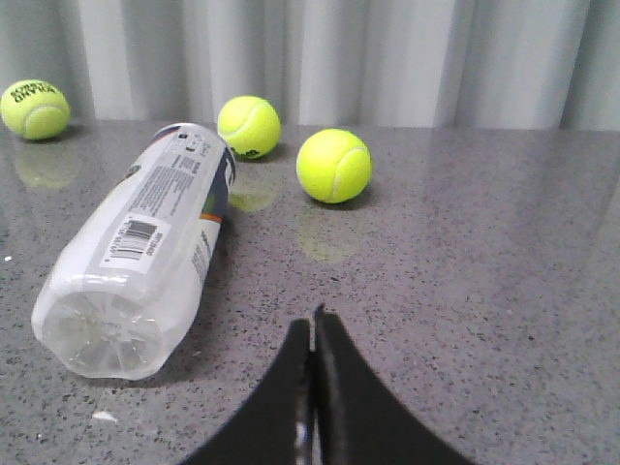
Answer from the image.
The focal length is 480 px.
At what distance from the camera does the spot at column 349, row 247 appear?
around 0.369 meters
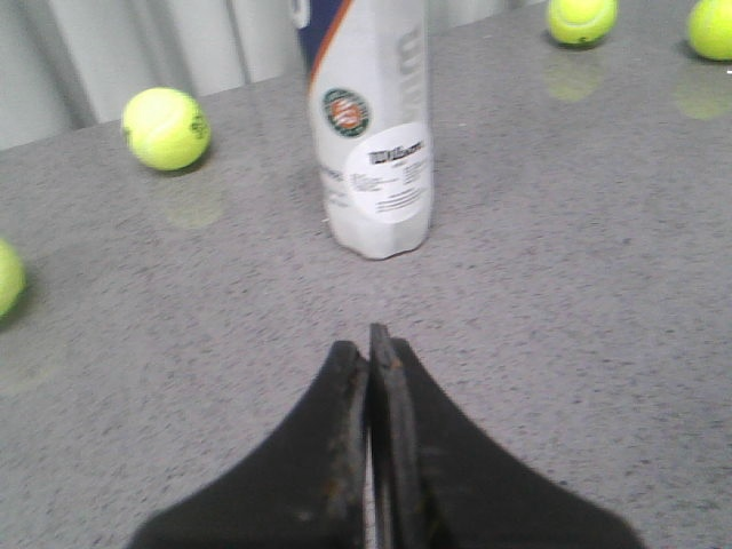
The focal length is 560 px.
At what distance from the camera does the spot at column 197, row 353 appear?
around 0.333 meters
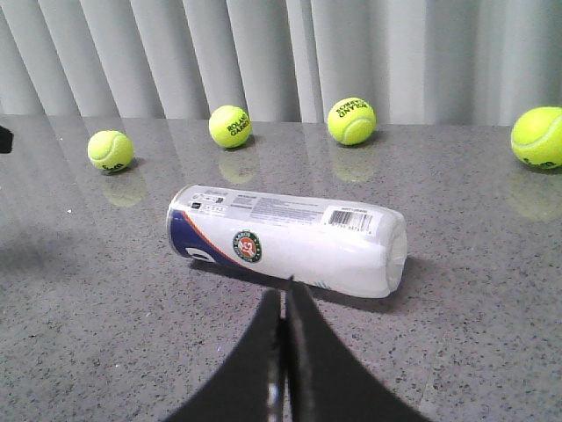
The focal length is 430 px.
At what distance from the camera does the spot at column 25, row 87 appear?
around 1.150 meters
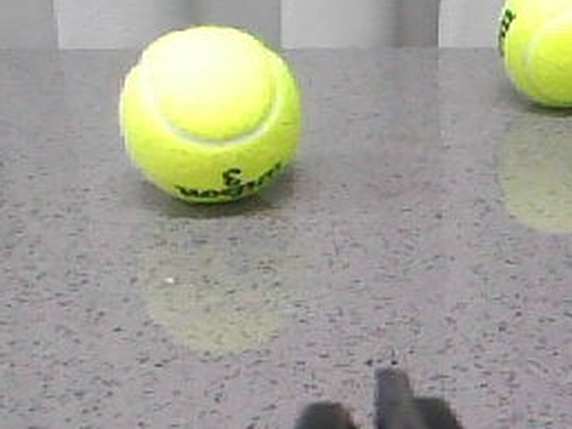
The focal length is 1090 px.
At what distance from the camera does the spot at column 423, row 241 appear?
around 0.383 meters
